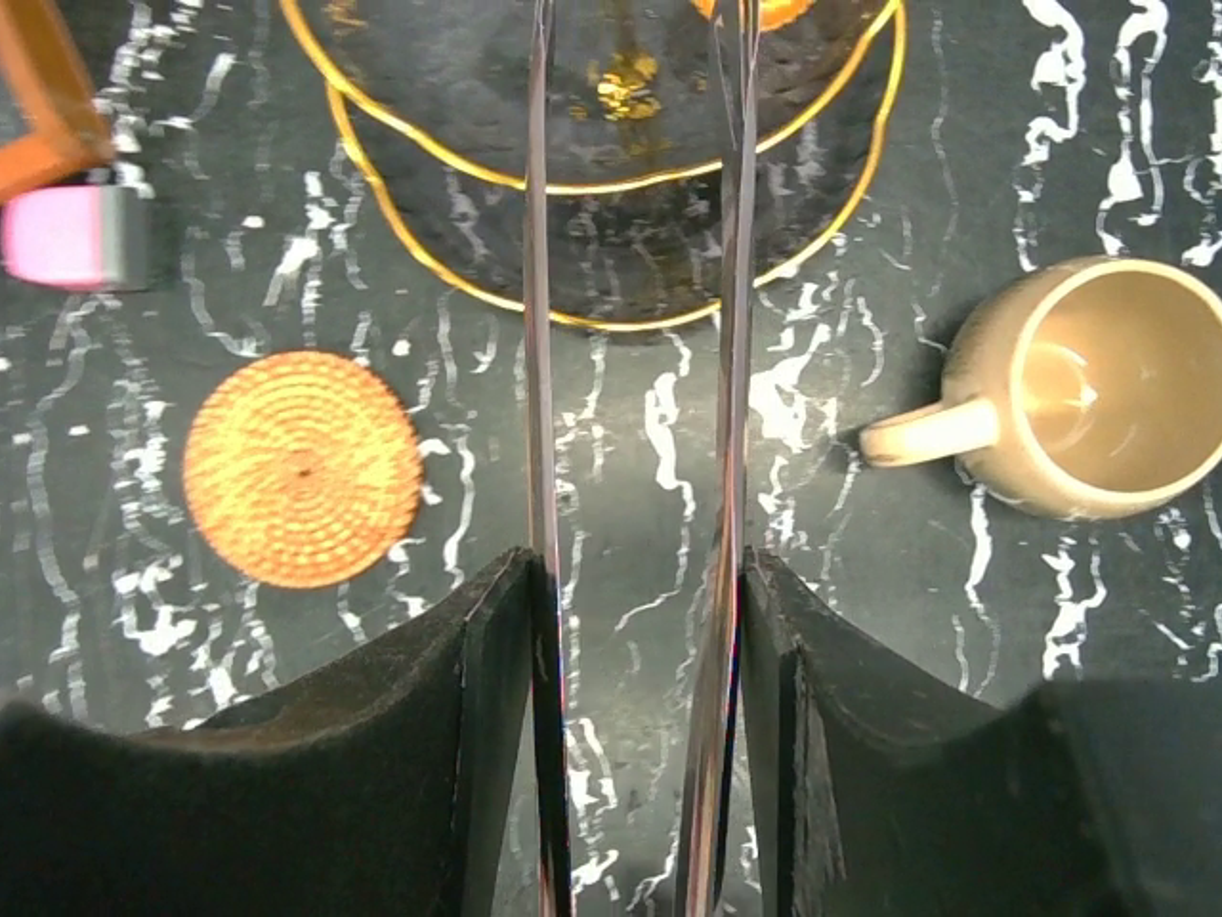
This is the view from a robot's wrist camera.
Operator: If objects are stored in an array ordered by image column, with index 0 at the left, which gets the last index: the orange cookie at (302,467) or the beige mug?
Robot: The beige mug.
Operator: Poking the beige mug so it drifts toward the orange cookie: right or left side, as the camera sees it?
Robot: Right.
